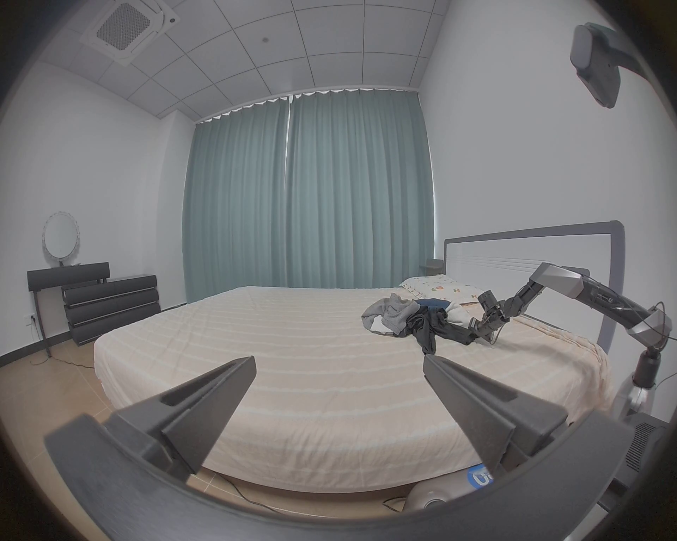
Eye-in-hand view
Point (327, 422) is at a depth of 30.4 cm.
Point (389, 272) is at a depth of 196.3 cm.
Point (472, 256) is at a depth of 115.8 cm.
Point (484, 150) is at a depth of 89.1 cm.
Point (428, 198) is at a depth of 185.5 cm.
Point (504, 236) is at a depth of 81.7 cm.
